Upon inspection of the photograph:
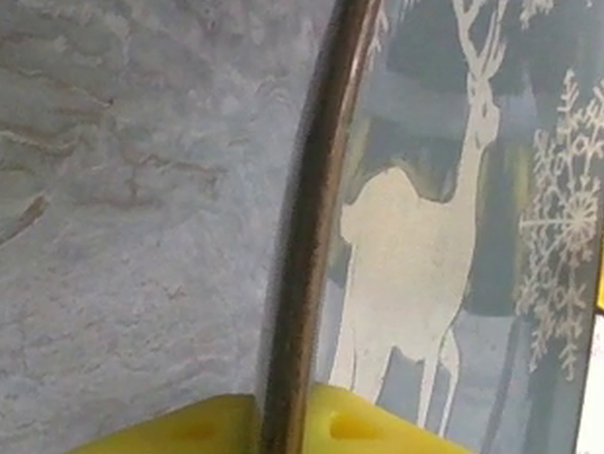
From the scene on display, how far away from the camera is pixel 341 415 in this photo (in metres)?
0.085

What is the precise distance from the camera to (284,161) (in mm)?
372

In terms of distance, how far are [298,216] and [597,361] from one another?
2.348 ft

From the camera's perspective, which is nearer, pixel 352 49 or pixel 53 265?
pixel 352 49

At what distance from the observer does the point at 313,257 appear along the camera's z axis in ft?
0.208

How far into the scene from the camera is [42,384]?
0.248 m

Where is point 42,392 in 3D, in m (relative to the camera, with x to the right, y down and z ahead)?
(-0.084, 0.053, 0.249)

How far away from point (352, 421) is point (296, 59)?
30.2 centimetres

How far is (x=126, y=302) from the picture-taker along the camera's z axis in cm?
28.0

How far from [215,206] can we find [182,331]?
5.3 centimetres

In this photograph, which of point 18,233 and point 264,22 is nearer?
point 18,233

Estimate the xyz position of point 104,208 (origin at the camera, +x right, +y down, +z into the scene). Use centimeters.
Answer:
(-6.8, -0.7, 26.2)

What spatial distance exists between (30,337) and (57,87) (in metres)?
0.079

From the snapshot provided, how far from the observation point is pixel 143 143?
275 millimetres

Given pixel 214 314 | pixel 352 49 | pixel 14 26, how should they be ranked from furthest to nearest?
pixel 214 314 → pixel 14 26 → pixel 352 49

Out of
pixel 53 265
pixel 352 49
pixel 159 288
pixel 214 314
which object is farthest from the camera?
pixel 214 314

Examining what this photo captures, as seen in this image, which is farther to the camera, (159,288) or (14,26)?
(159,288)

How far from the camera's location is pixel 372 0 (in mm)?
66

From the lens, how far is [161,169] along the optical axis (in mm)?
286

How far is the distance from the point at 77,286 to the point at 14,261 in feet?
0.102

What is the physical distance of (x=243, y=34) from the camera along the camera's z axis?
0.322 m

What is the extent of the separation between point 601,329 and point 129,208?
55.3cm

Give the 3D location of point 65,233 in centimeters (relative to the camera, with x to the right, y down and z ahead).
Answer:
(-7.7, 0.2, 24.7)
